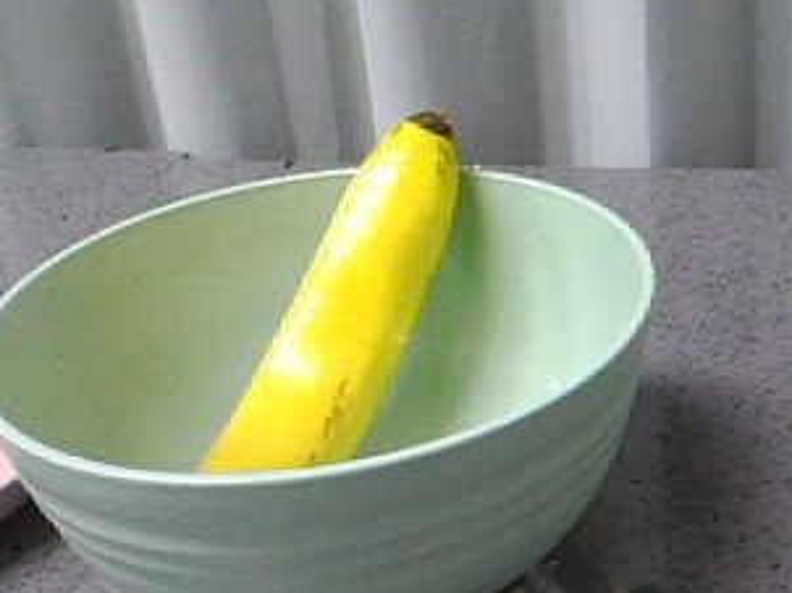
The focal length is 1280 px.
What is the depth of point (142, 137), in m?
0.815
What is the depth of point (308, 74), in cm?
77.3
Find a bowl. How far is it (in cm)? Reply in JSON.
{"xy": [329, 486], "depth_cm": 29.4}
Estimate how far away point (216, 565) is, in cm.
31.3
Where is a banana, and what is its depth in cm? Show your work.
Position in the image: (344, 305)
Edge pixels: (302, 283), (411, 340)
Size in the image = √((411 - 302)² + (340 - 283)²) = 123 px
True size ≈ 4.1 cm
Depth = focal length × true size / size in the image = 1280 × 4.1 / 123 = 42.7 cm
